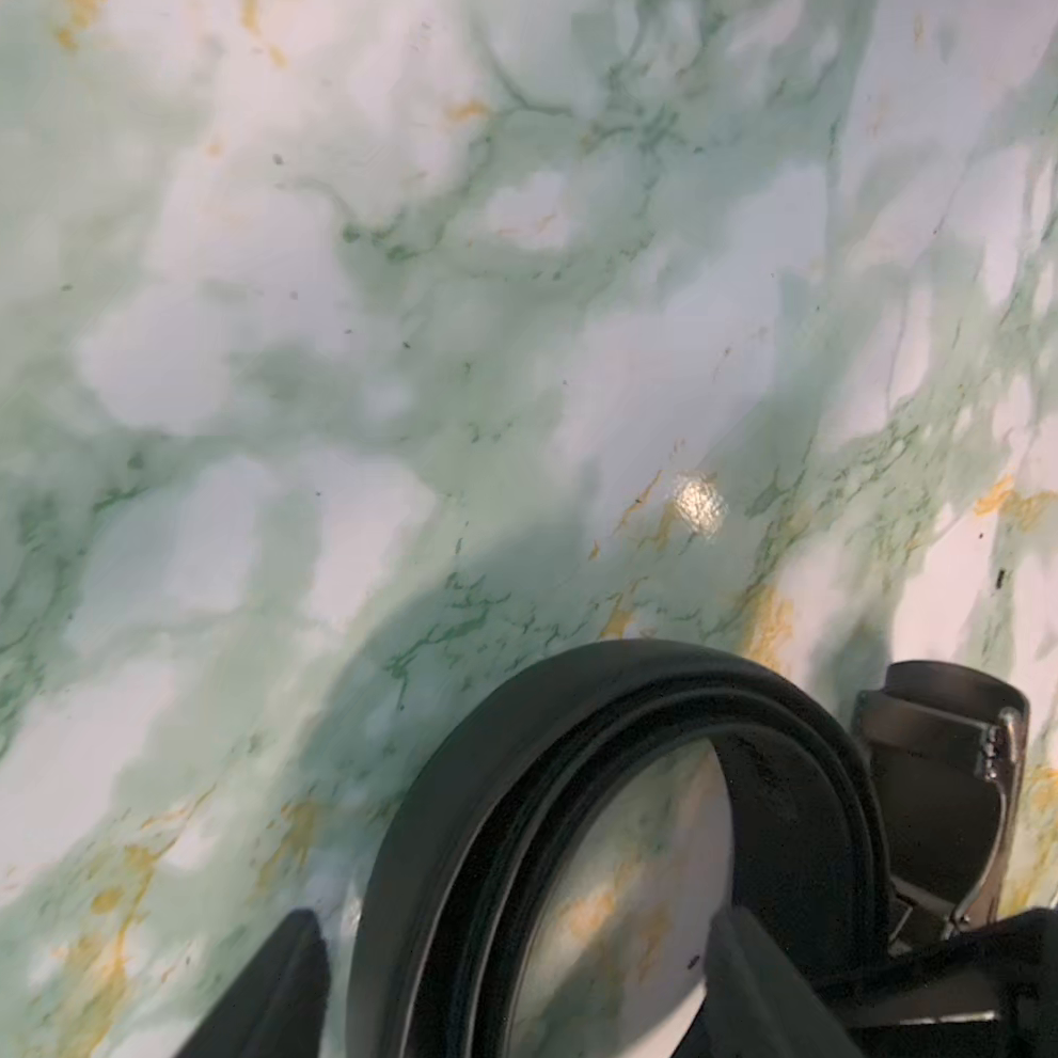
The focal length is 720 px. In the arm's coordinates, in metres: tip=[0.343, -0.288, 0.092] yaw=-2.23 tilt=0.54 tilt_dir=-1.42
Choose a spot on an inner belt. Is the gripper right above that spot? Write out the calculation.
Inner belt: at (507, 796)
Where the gripper would land: (377, 751)
Error right in the image: about 0.017 m
Error up in the image: about 0.001 m
Image right, in the arm's axes = (cos(yaw), sin(yaw)) = (cos(-2.23), sin(-2.23)) = (-0.612, -0.790)
Image up, in the arm's axes = (-sin(yaw), cos(yaw)) = (0.790, -0.612)
Move = error right * image right + error up * image up = 0.017 * (-0.612, -0.790) + 0.001 * (0.790, -0.612) = (-0.010, -0.014) m
New position = tip + move = (0.343, -0.288) + (-0.010, -0.014) = (0.333, -0.302) m
Distance to move = sqrt((-0.010)^2 + (-0.014)^2) = 0.017 m
Lined up (within 0.02 m)? 0.017 < 0.02, so yes
